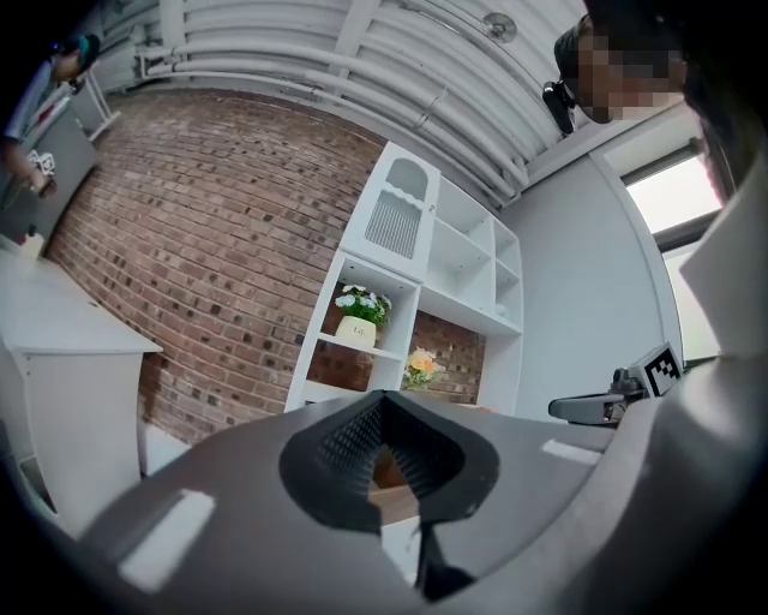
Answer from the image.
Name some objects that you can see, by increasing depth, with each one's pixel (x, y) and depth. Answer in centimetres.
1. white flower pot: [360, 332], 54.1 cm
2. orange flower bouquet: [421, 369], 58.3 cm
3. white shelf cabinet: [414, 237], 63.4 cm

